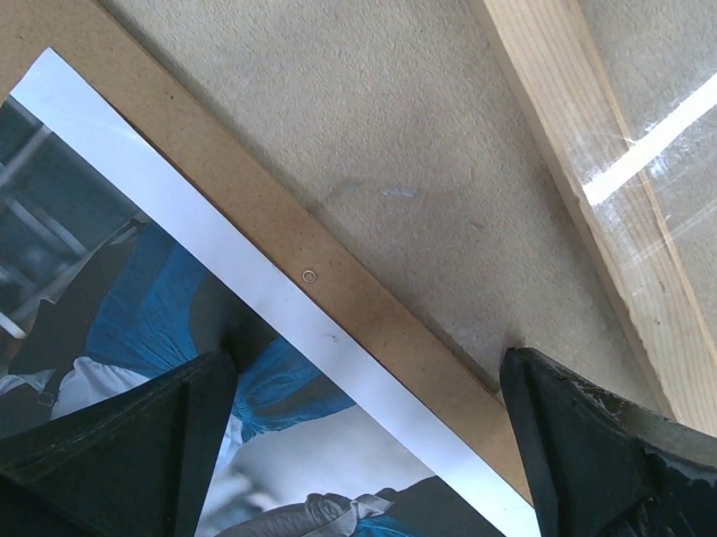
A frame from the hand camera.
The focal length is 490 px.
Looking at the gripper, is the brown backing at (18, 27) off to its left or its right? Use a full sentence. The lateral correction needed for the brown backing at (18, 27) is to the left.
If we only count the gripper's forward direction, how far is the brown backing at (18, 27) from the fingertips? A rough figure will do. Use a full sentence. Ignoring sideways offset, the brown backing at (18, 27) is ahead of the fingertips along the gripper's pointing direction by 4 centimetres.
